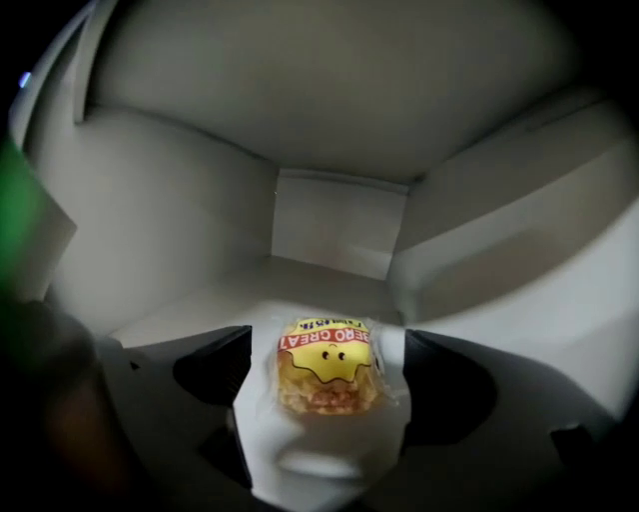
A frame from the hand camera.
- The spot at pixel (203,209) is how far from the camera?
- Approximately 0.168 meters.
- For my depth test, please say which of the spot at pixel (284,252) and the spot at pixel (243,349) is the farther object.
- The spot at pixel (284,252).
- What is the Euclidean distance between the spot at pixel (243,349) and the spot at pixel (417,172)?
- Approximately 0.283 meters.
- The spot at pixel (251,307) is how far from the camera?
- Approximately 0.181 meters.
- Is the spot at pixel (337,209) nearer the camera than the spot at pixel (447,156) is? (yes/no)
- No.
